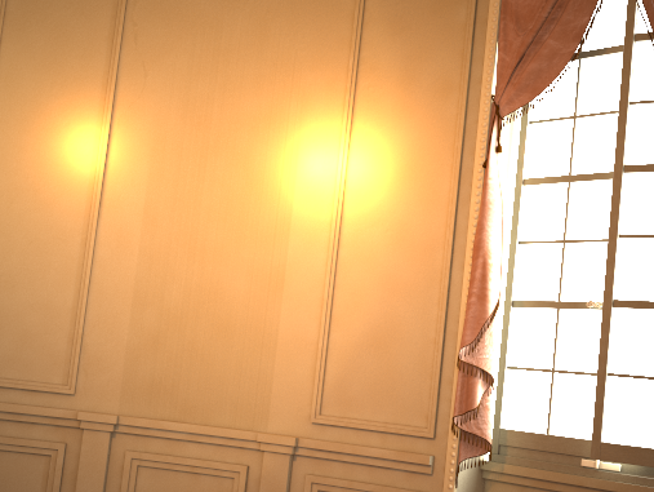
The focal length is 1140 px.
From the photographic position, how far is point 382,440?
18.9 feet

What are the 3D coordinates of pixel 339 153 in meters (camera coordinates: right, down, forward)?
(0.07, -0.49, 6.09)

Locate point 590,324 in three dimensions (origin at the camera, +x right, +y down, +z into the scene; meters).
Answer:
(1.24, 0.37, 5.39)

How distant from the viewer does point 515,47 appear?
18.6ft

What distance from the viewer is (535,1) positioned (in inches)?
221

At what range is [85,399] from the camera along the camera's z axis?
20.4ft

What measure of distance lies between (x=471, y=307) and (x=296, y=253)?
1.12 meters

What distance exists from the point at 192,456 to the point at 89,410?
2.06 ft

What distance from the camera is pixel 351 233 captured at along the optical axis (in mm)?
6018

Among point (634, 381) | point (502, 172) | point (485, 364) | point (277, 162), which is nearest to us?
point (634, 381)

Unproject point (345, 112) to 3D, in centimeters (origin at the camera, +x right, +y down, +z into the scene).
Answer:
(10, -71, 612)

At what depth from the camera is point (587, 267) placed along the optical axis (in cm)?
546

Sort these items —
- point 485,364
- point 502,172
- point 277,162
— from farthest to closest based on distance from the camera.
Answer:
point 277,162, point 502,172, point 485,364

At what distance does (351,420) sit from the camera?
5.83m

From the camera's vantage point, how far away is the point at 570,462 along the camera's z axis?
5.33m

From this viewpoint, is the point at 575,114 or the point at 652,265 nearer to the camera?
the point at 652,265

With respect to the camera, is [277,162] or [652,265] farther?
[277,162]

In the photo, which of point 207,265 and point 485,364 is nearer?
point 485,364

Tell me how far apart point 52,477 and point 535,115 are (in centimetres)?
320

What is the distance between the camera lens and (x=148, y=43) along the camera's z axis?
645 centimetres

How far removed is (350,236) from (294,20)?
50.1 inches

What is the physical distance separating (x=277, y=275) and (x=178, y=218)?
658 millimetres

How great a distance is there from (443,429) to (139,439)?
1.69 metres
